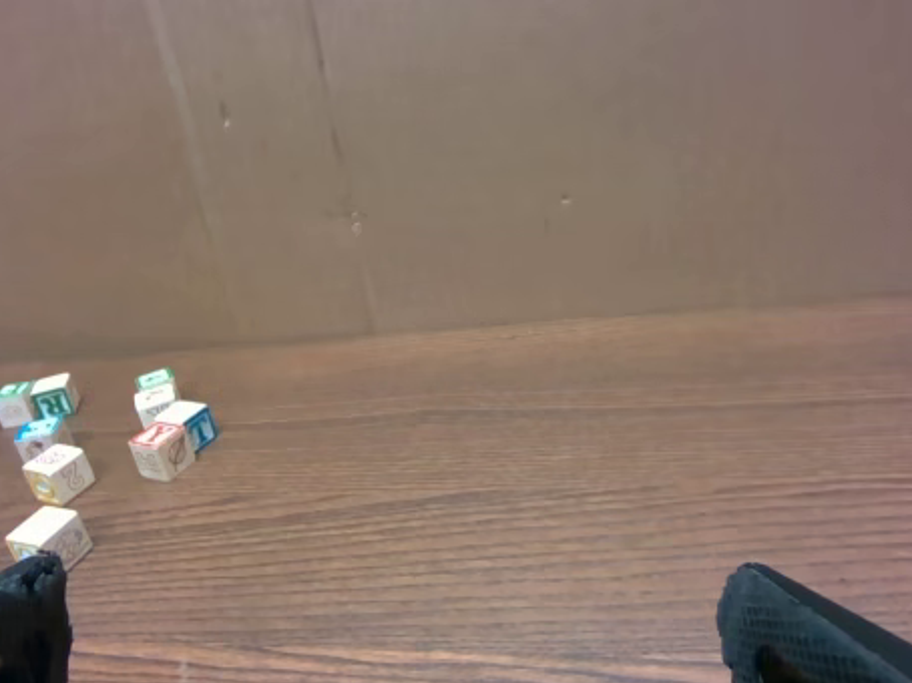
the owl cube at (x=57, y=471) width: 4 cm
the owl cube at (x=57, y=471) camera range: 45 cm
